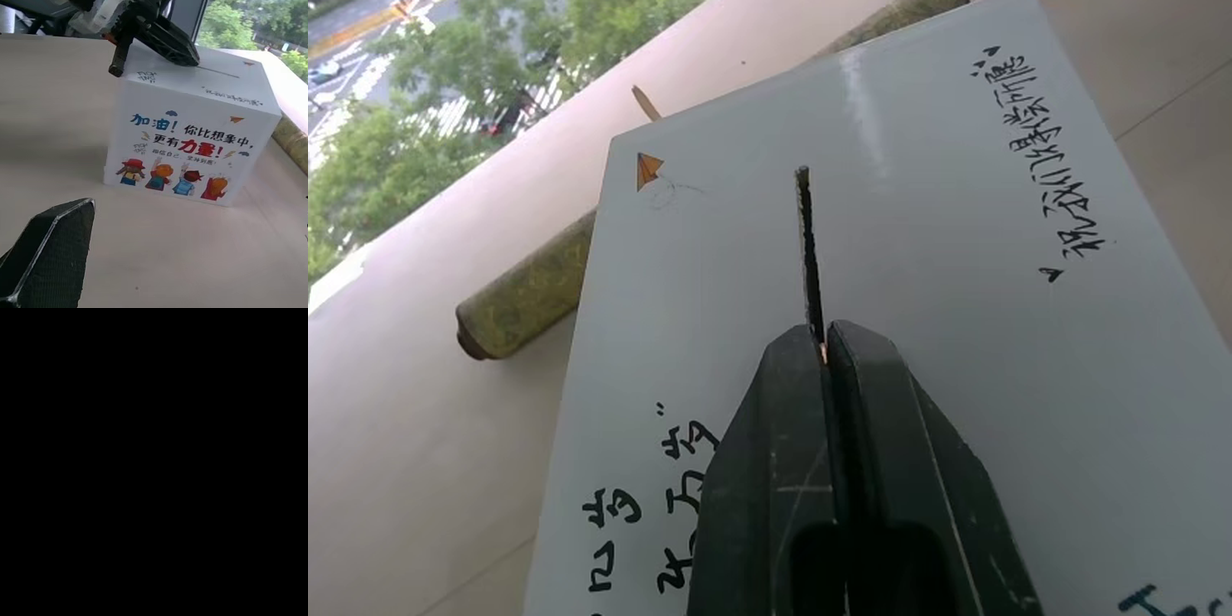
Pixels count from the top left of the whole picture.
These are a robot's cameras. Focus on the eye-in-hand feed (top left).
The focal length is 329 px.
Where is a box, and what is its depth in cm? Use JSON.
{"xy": [191, 127], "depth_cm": 36.2}
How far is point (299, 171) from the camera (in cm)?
51.6
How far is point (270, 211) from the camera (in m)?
0.438
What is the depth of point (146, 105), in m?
0.345
